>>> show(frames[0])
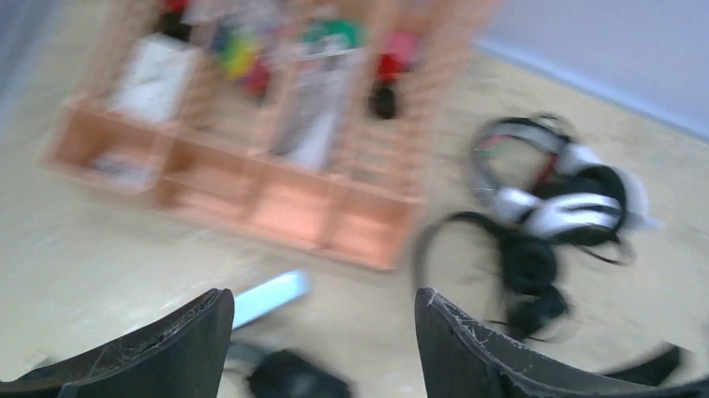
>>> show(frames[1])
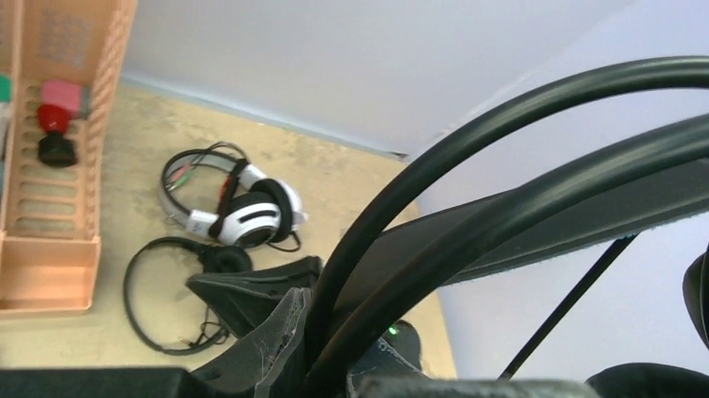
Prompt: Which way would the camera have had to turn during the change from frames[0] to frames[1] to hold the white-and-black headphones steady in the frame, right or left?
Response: Left.

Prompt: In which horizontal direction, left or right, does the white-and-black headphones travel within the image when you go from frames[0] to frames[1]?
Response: Left.

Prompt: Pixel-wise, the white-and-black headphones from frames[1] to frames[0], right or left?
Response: Right.

